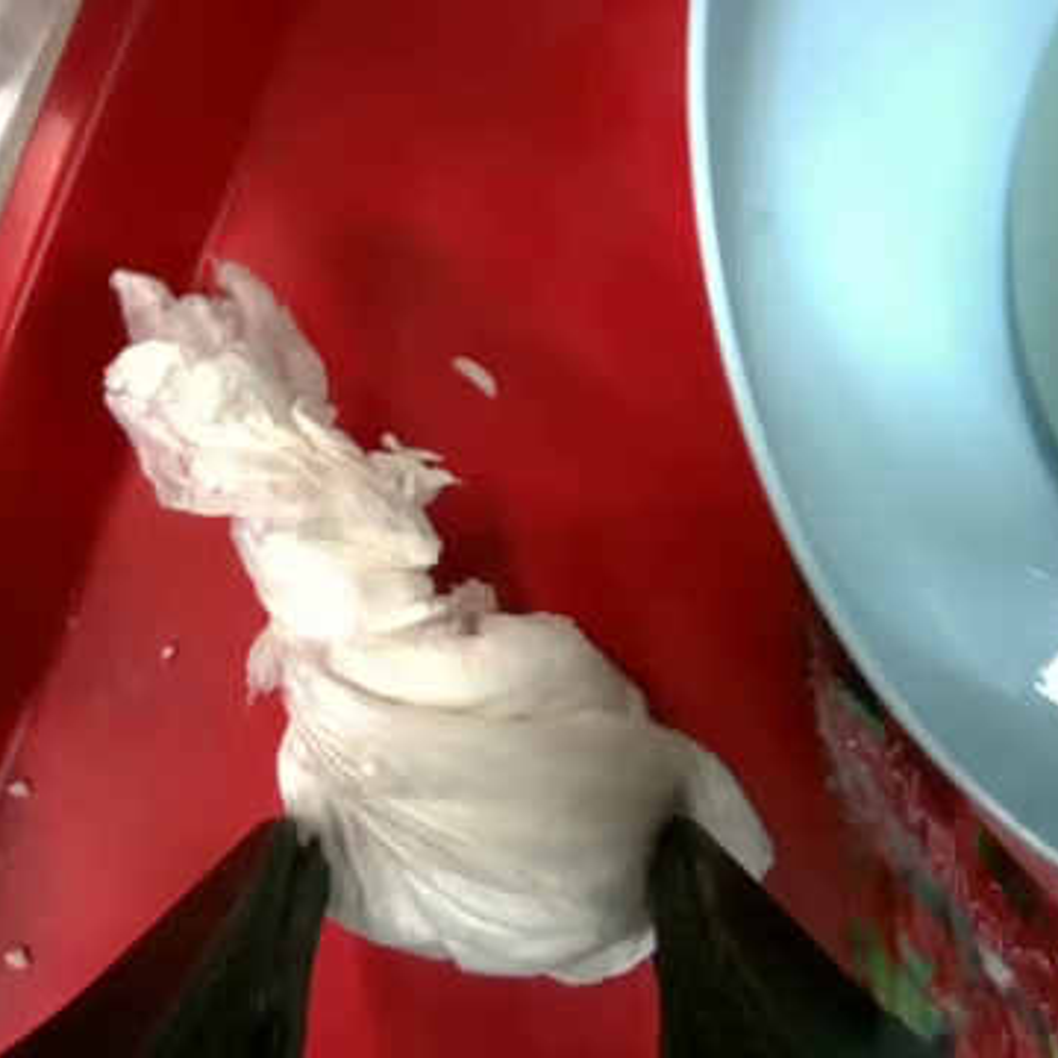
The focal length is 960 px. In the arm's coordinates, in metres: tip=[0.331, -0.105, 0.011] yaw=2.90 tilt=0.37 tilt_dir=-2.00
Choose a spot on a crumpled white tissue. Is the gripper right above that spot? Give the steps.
Crumpled white tissue: pixel (424, 733)
Spot straight below the gripper: (476, 869)
Error right in the picture ≈ -0.006 m
Error up in the picture ≈ 0.015 m
Picture right, in the arm's axes = (cos(yaw), sin(yaw)) = (cos(2.90), sin(2.90)) = (-0.971, 0.239)
Picture up, in the arm's axes = (-sin(yaw), cos(yaw)) = (-0.239, -0.971)
Move = error right · picture right + error up · picture up = -0.006 · (-0.971, 0.239) + 0.015 · (-0.239, -0.971) = (0.002, -0.016) m
New position = tip + move = (0.331, -0.105) + (0.002, -0.016) = (0.333, -0.121) m
Length of the move = √(0.002² + (-0.016)²) = 0.016 m
Lined up (within 0.02 m)? 0.016 < 0.02, so yes
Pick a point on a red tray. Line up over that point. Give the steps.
Red tray: pixel (515, 239)
Spot straight below the gripper: (476, 869)
Error right in the picture ≈ 0.005 m
Error up in the picture ≈ 0.065 m
Picture right, in the arm's axes = (cos(yaw), sin(yaw)) = (cos(2.90), sin(2.90)) = (-0.971, 0.239)
Picture up, in the arm's axes = (-sin(yaw), cos(yaw)) = (-0.239, -0.971)
Move = error right · picture right + error up · picture up = 0.005 · (-0.971, 0.239) + 0.065 · (-0.239, -0.971) = (-0.020, -0.062) m
New position = tip + move = (0.331, -0.105) + (-0.020, -0.062) = (0.311, -0.167) m
Length of the move = √((-0.020)² + (-0.062)²) = 0.065 m
Lined up before the move (within 0.02 m)? 0.065 ≥ 0.02, so no
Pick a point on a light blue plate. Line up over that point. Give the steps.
Light blue plate: pixel (871, 383)
Spot straight below the gripper: (476, 869)
Error right in the picture ≈ 0.044 m
Error up in the picture ≈ 0.049 m
Picture right, in the arm's axes = (cos(yaw), sin(yaw)) = (cos(2.90), sin(2.90)) = (-0.971, 0.239)
Picture up, in the arm's axes = (-sin(yaw), cos(yaw)) = (-0.239, -0.971)
Move = error right · picture right + error up · picture up = 0.044 · (-0.971, 0.239) + 0.049 · (-0.239, -0.971) = (-0.054, -0.037) m
New position = tip + move = (0.331, -0.105) + (-0.054, -0.037) = (0.277, -0.142) m
Length of the move = √((-0.054)² + (-0.037)²) = 0.065 m
Lined up before the move (within 0.02 m)? 0.065 ≥ 0.02, so no
